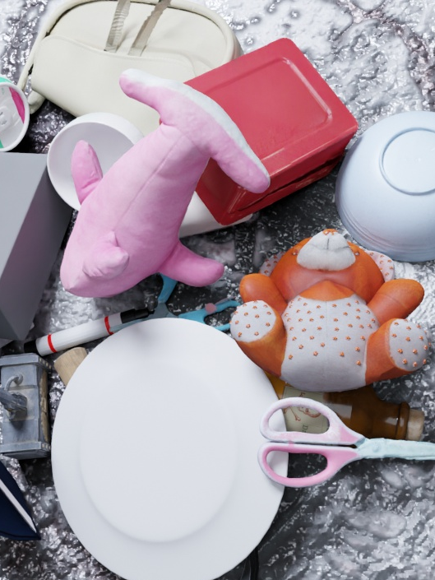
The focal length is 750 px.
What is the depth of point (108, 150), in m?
0.735
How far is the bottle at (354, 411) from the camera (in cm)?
67.8
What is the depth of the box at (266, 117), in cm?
72.5
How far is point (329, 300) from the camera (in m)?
0.624
